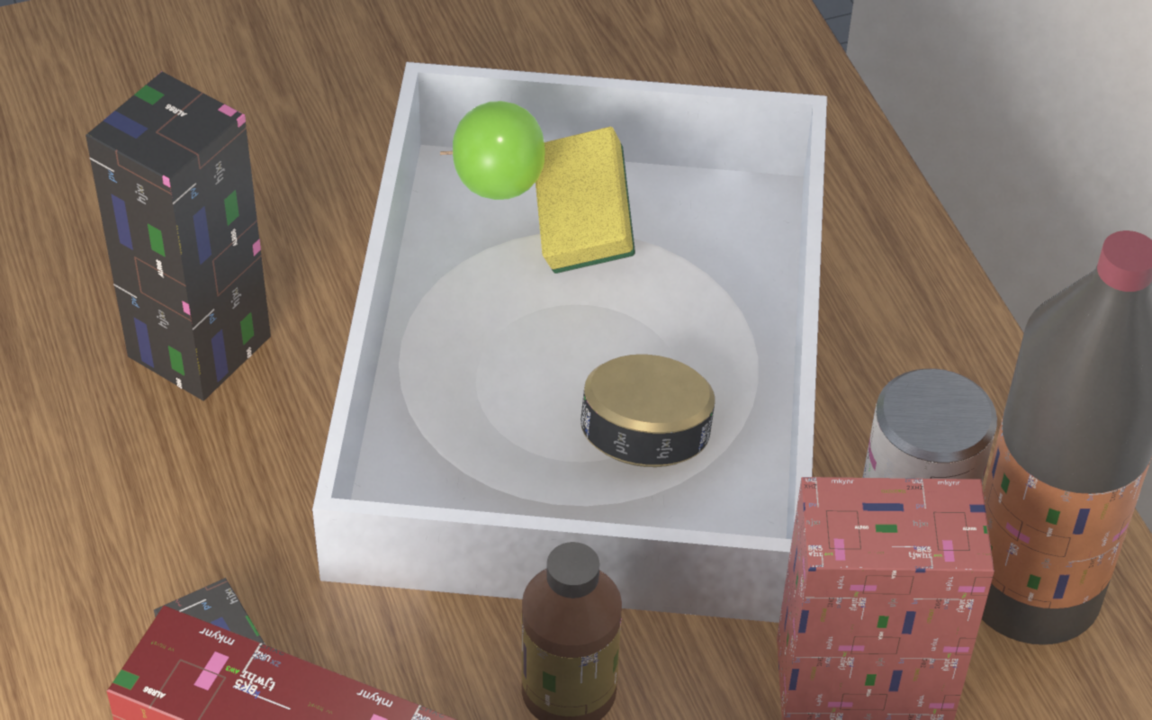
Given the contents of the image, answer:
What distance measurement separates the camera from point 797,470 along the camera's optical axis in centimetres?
145.9

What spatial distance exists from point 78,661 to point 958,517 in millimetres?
541

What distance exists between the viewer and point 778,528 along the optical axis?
59.79 inches

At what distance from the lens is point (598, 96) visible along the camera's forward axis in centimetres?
168.5

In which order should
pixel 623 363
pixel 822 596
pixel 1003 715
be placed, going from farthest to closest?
pixel 623 363
pixel 1003 715
pixel 822 596

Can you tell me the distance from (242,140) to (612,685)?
0.406 meters

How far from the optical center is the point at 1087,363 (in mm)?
1286

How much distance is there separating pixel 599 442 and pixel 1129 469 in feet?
1.130

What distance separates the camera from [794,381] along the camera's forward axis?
1591 mm

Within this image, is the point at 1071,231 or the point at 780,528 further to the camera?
the point at 1071,231

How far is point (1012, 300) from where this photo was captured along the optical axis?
6.602 feet

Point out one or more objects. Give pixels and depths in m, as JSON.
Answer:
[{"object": "can", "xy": [647, 410], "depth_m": 1.504}, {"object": "bottle", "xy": [1072, 449], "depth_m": 1.324}]

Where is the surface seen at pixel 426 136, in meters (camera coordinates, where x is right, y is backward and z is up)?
(-0.110, -1.731, 0.164)

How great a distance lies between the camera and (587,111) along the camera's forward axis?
1697 mm

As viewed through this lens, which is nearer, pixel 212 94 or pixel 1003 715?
pixel 1003 715

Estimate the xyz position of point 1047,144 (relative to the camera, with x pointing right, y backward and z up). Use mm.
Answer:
(373, -1876, 171)

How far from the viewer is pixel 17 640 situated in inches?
57.30

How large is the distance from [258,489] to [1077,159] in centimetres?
70.6
